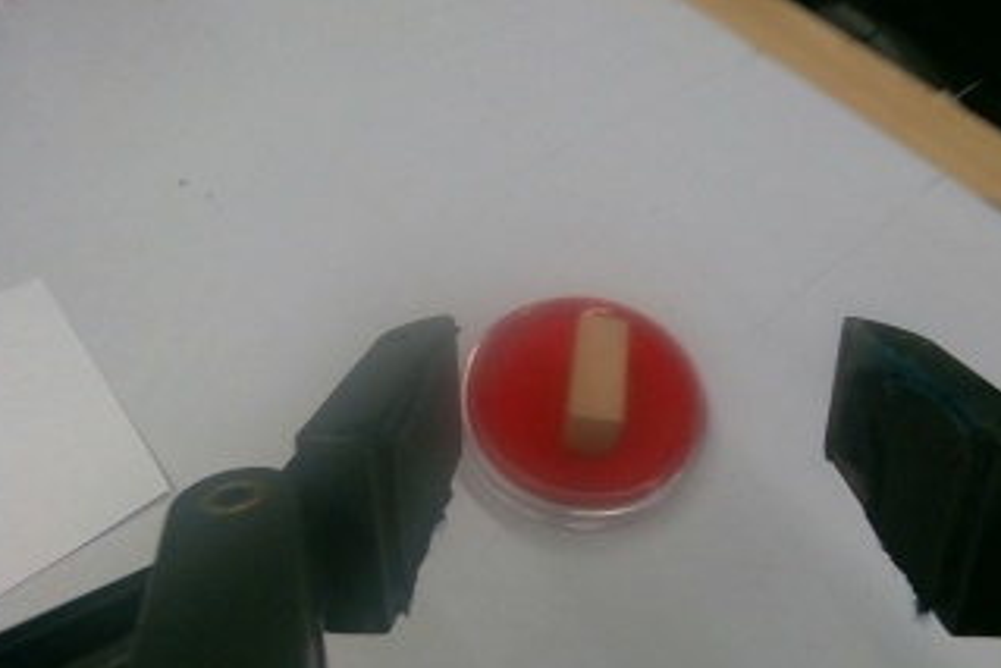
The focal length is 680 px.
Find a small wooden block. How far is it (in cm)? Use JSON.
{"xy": [597, 384], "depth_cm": 19.3}
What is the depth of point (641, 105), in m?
0.333
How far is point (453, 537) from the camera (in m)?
0.200
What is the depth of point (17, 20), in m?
0.302
